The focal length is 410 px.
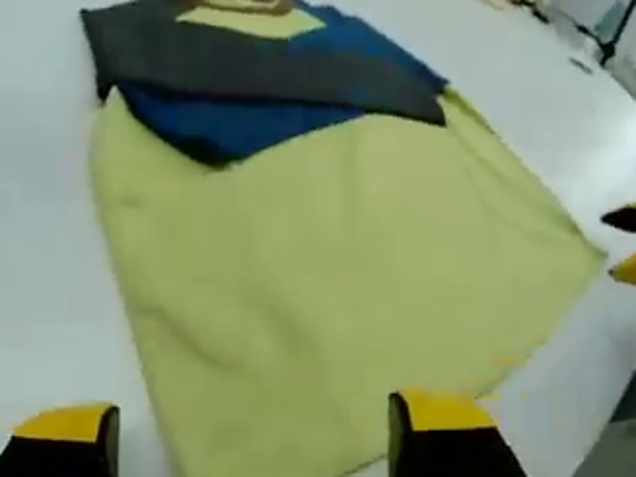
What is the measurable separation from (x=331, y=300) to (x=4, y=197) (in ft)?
0.554

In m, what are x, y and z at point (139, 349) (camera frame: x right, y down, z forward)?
(-0.068, 0.044, 0.146)

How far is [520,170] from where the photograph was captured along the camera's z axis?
353 millimetres

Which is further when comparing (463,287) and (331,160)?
(331,160)

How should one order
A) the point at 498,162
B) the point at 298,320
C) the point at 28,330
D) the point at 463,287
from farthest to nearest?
the point at 498,162, the point at 463,287, the point at 298,320, the point at 28,330

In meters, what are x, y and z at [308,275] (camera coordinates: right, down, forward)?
(-0.004, 0.017, 0.197)

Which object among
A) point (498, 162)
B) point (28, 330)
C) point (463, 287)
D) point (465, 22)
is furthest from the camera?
point (465, 22)

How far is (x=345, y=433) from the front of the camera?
155mm

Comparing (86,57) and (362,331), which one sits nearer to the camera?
(362,331)

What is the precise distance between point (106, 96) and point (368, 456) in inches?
9.72

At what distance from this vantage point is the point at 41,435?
2.94 inches

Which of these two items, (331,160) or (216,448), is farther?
(331,160)

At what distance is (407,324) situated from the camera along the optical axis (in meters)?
0.200

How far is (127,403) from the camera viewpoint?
0.435 feet

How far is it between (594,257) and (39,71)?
47.3 cm

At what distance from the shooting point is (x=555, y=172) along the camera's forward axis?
0.390 meters

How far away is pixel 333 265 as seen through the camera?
0.206 metres

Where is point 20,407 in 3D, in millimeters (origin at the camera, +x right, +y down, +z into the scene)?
(-105, 65, 113)

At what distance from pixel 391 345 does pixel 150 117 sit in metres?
0.179

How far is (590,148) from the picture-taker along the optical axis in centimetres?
50.5

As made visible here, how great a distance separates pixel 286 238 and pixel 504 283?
14.5cm

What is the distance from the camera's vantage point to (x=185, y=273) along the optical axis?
17.3 cm

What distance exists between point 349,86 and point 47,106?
0.229 meters
